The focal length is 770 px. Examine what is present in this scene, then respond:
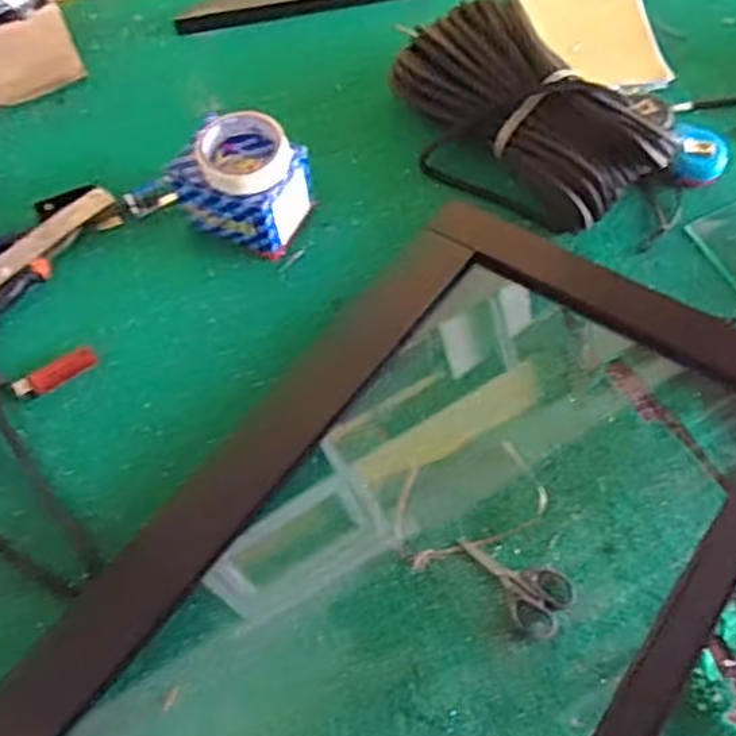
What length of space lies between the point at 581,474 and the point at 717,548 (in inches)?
6.29

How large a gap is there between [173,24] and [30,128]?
0.235 meters

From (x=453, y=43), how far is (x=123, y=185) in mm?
417

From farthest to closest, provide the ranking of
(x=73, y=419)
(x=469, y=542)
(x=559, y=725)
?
(x=73, y=419) > (x=469, y=542) > (x=559, y=725)

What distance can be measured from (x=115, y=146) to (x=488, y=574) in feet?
2.162

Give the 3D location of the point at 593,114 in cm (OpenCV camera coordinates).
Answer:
(24.8, -27.7, 82.7)

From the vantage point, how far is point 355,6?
105.9 centimetres

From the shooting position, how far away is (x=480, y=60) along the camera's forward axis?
2.905 feet

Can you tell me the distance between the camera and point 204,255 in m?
0.874

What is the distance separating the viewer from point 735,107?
3.110 ft

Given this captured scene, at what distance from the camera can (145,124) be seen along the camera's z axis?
3.174ft

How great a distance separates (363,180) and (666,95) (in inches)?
16.22

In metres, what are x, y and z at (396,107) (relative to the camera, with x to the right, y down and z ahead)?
(0.038, -0.325, 0.970)

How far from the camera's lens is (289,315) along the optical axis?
84.0 cm

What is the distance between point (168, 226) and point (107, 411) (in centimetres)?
23.2

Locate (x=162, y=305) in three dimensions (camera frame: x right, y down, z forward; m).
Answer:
(-0.215, -0.065, 0.845)

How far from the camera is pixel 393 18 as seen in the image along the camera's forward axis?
103.9cm

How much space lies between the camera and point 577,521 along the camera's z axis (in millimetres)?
703

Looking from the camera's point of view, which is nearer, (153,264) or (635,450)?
(635,450)

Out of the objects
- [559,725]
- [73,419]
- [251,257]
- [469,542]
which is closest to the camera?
[559,725]

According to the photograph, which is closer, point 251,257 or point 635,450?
point 635,450

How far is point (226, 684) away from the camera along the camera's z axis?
2503 mm
